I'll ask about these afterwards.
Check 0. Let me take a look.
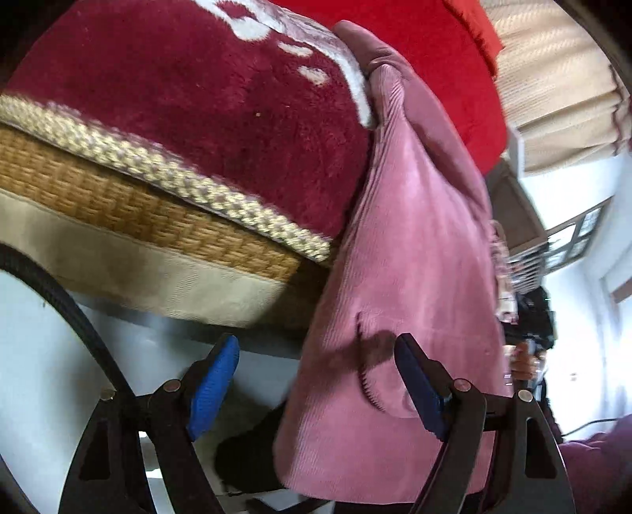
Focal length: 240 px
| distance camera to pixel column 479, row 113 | 53.8 cm |
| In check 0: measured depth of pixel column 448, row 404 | 6.6 cm |
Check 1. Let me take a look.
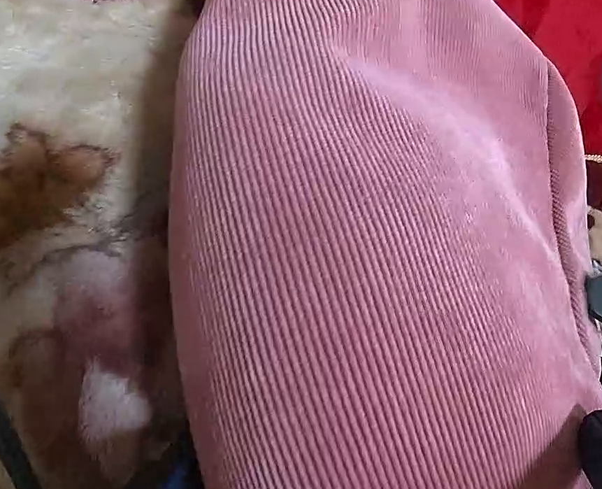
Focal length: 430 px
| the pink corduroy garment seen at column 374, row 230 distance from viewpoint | 8.5 cm |
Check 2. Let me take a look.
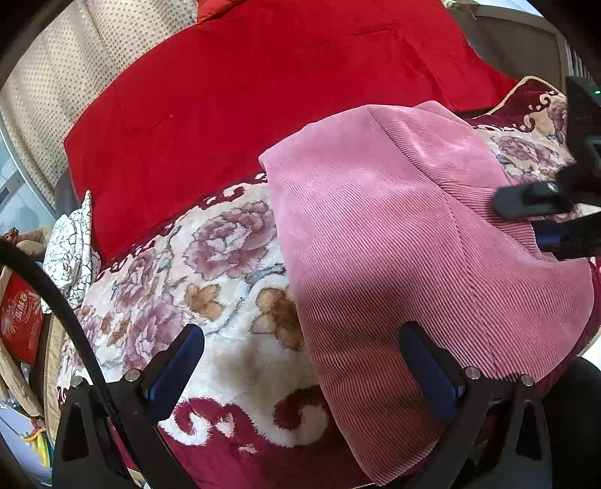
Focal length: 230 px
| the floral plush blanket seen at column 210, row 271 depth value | 25.8 cm |
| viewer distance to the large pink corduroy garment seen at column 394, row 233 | 12.2 cm |
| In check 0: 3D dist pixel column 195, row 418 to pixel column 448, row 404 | 8.6 cm |
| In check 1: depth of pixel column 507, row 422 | 7.9 cm |
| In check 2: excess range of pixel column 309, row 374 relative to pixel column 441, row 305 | 6.1 cm |
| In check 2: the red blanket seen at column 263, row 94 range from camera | 39.7 cm |
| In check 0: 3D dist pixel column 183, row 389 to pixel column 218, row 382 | 1.6 cm |
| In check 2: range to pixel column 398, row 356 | 10.2 cm |
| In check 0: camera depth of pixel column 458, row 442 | 4.7 cm |
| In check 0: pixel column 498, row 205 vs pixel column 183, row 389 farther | pixel column 498, row 205 |
